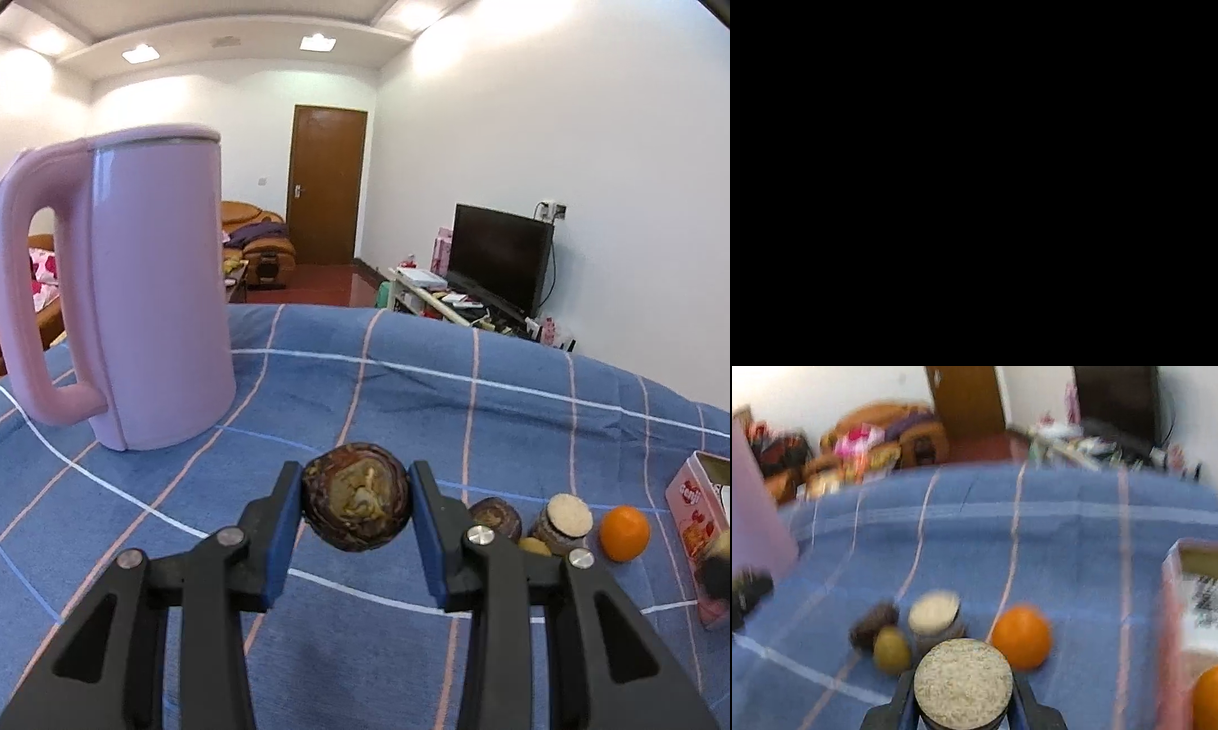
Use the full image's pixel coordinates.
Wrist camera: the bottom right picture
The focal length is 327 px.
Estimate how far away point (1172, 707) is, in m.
0.110
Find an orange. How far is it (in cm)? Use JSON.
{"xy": [1021, 637], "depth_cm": 17.8}
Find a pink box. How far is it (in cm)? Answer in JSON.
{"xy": [1174, 655], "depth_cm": 12.5}
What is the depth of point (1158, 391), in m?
0.981
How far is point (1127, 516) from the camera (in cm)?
22.3
